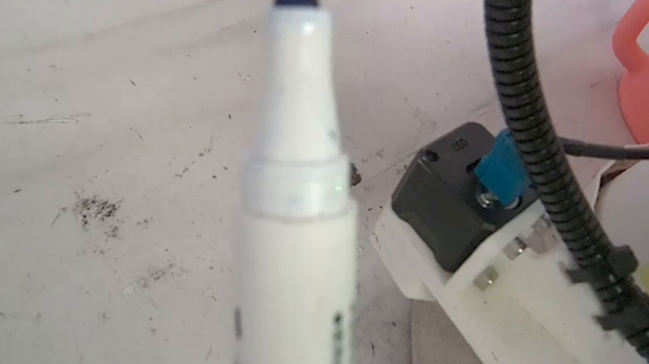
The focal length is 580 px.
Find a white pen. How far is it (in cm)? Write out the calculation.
Location: (296, 248)
Edge pixels: (235, 320), (350, 324)
Size in the image = sqrt((350 - 235)^2 + (324 - 320)^2) = 115 px
Real size: about 1.2 cm
Distance = focal length * real size / size in the image = 580 * 1.2 / 115 = 6.1 cm
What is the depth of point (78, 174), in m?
0.258
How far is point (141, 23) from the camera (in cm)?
30.4
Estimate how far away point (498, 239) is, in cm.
16.0
